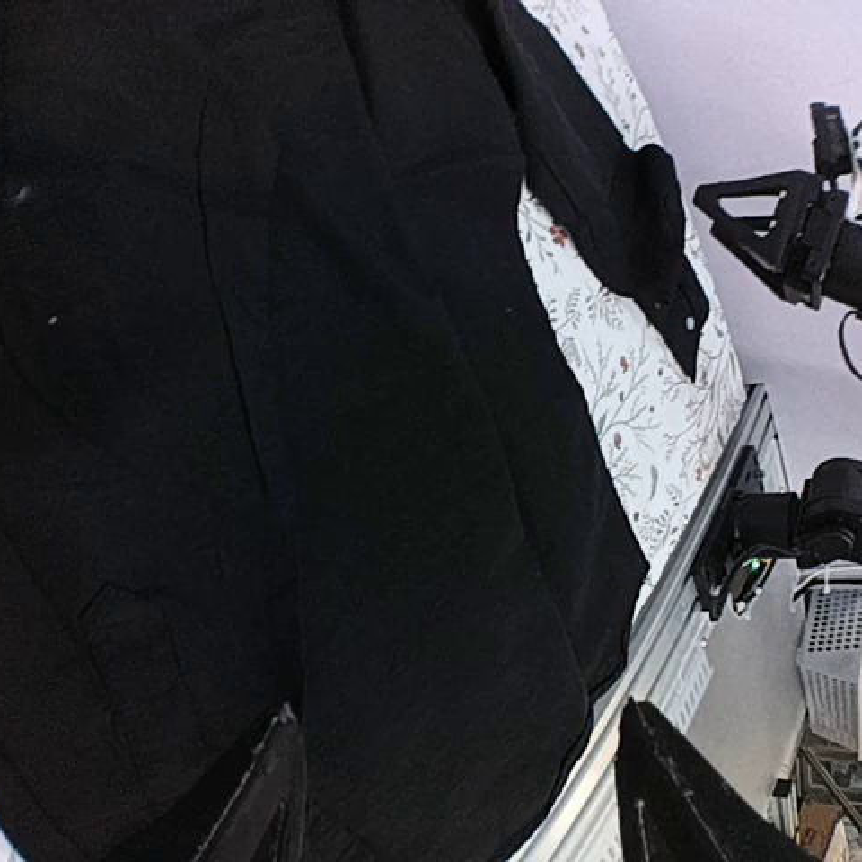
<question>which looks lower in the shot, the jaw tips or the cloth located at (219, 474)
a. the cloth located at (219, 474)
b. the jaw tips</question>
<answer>b. the jaw tips</answer>
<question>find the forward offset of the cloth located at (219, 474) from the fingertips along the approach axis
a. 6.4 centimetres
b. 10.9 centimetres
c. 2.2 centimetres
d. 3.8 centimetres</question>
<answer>b. 10.9 centimetres</answer>
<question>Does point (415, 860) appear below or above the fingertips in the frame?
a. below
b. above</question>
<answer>a. below</answer>
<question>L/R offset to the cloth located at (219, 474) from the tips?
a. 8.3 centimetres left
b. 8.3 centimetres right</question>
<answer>a. 8.3 centimetres left</answer>
